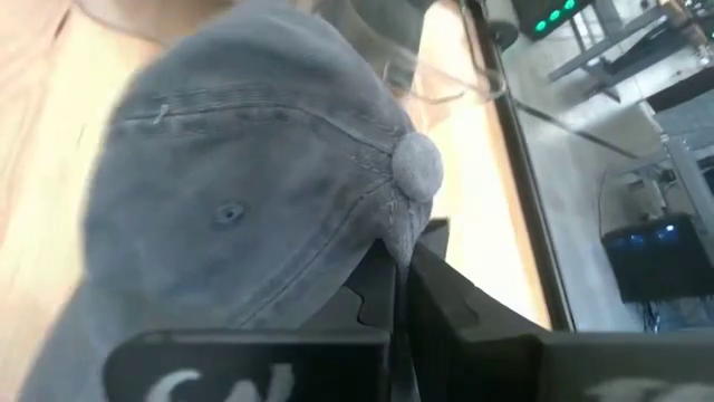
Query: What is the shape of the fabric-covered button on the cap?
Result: Round
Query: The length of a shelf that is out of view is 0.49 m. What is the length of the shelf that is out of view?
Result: The length of the shelf is 0.49 m.
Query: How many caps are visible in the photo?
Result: One
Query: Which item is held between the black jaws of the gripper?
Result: A grey cap
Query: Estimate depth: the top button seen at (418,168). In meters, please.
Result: Roughly 0.10 meters from the viewpoint.
